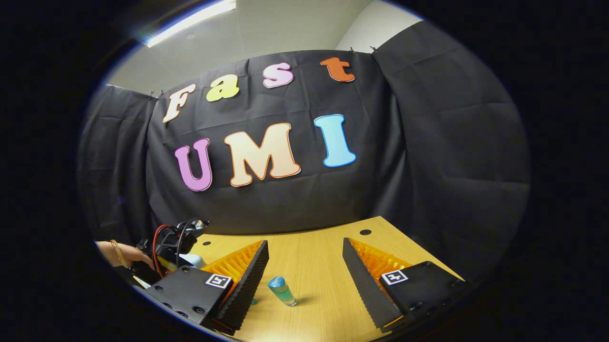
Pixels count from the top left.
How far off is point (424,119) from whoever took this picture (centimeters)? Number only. 59.7
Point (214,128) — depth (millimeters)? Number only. 744
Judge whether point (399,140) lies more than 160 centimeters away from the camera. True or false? False
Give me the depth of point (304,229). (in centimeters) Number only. 79.0
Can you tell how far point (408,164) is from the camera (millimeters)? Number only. 784
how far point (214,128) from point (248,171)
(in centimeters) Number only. 37.2
